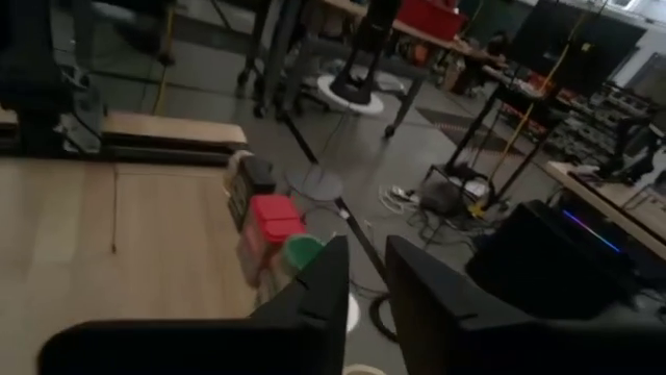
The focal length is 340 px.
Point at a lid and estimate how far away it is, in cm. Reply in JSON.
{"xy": [272, 206], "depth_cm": 36.1}
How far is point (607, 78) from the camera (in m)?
1.932
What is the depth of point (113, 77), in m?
2.280
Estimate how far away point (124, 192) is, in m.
0.407
